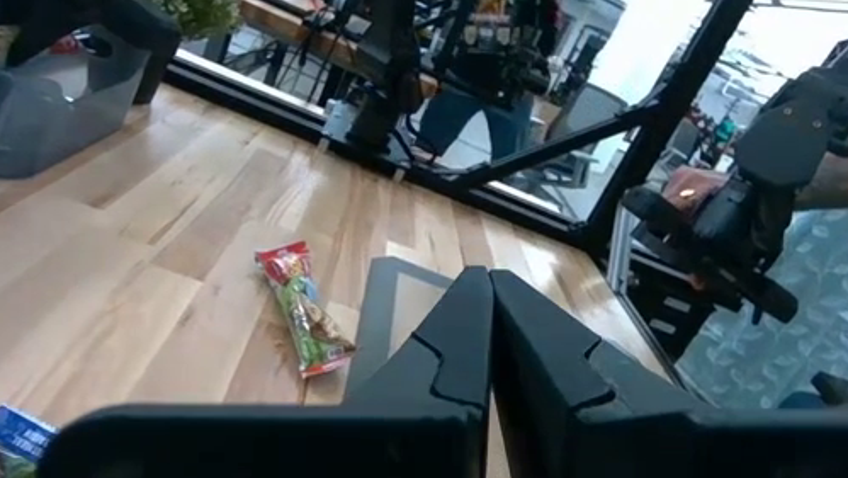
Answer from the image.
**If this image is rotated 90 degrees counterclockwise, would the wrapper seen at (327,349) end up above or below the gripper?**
below

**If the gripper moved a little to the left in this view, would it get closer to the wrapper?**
yes

